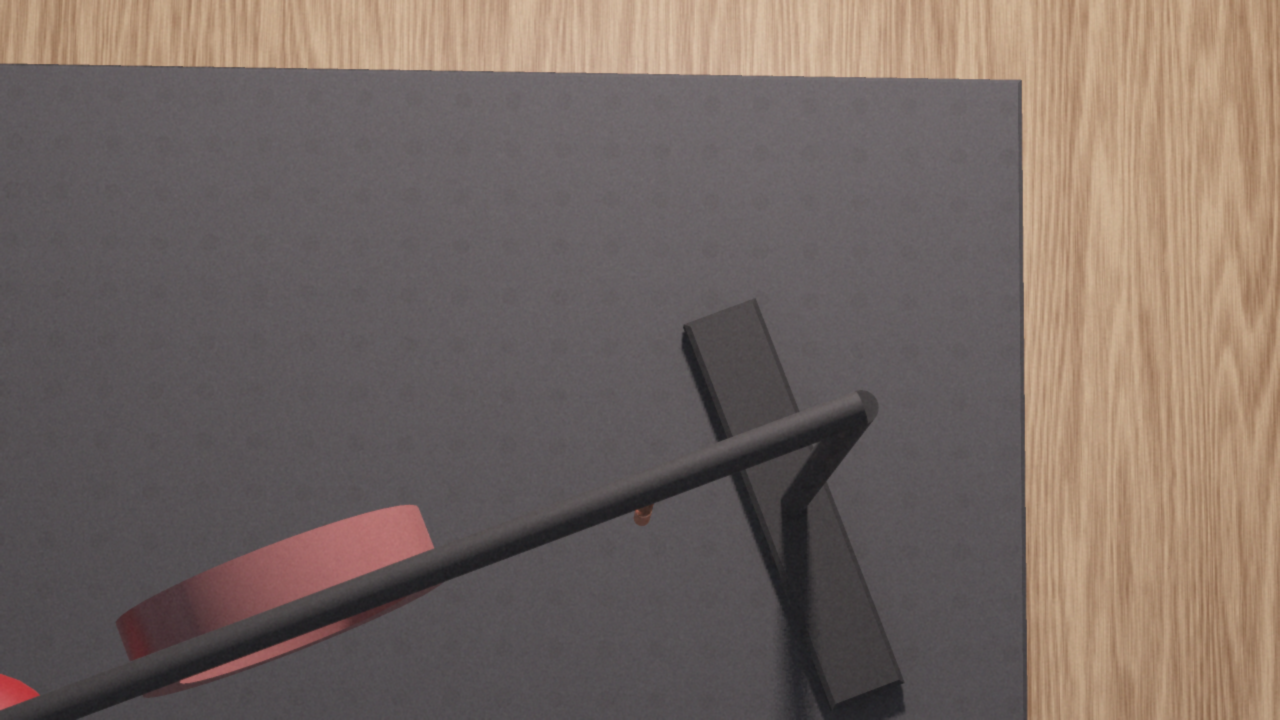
The camera depth at the spot at x=214, y=473 is 115cm.
In camera coordinates, the spot at x=781, y=482 has a depth of 115cm.
In camera coordinates, the spot at x=386, y=132 has a depth of 118cm.
Along the camera's viewing axis, the spot at x=853, y=459 is 116cm out.
The spot at x=565, y=391 appears at a camera distance of 116cm.
